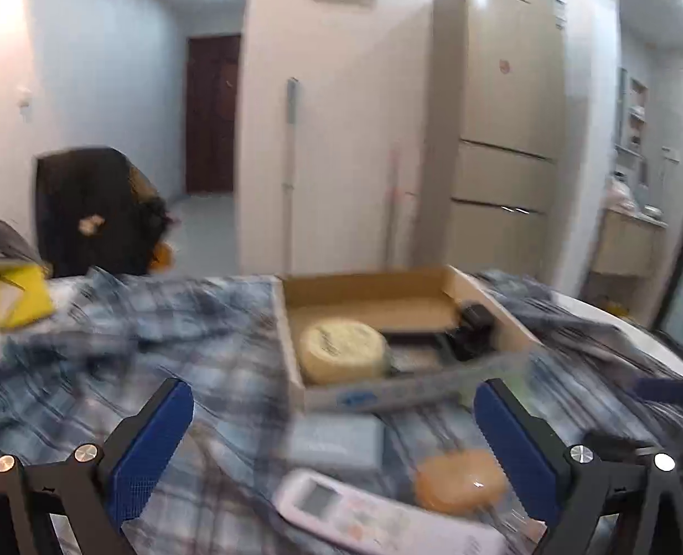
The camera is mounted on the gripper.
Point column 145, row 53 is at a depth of 2.35 m.
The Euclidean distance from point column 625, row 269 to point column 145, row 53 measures 4.35 m.
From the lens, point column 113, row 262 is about 1.20 m away.
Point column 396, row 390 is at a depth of 0.26 m.
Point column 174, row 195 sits 3.79 m from the camera.
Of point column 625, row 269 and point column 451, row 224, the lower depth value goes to point column 451, row 224.
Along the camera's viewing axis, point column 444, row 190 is 1.39 m out.
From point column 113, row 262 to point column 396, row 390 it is 1.39 m.
